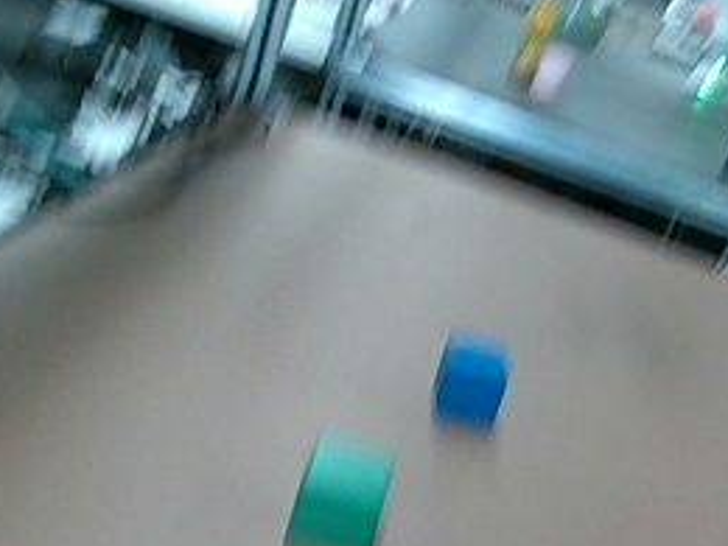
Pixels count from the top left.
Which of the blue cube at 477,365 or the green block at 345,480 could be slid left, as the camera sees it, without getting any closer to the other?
the green block

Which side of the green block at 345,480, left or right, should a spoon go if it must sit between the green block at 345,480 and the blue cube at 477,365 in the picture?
right

